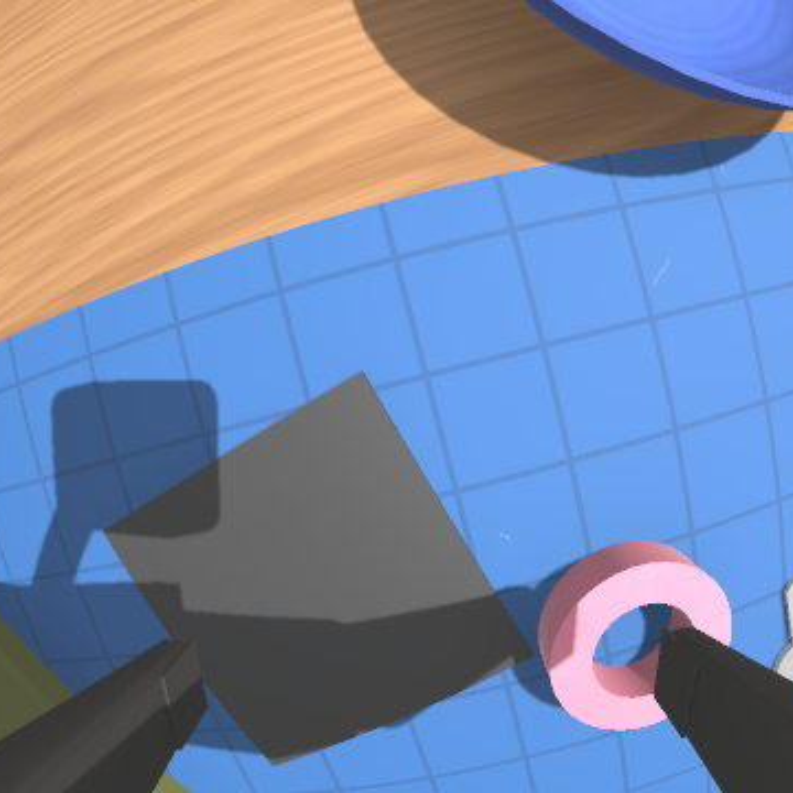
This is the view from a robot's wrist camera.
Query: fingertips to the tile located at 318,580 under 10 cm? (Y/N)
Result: Y
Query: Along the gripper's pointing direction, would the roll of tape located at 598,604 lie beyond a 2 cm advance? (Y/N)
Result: Y
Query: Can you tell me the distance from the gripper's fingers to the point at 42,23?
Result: The fingertips are 25.3 cm from the point at 42,23.
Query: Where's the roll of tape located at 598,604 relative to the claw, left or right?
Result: Right, judging by the image.
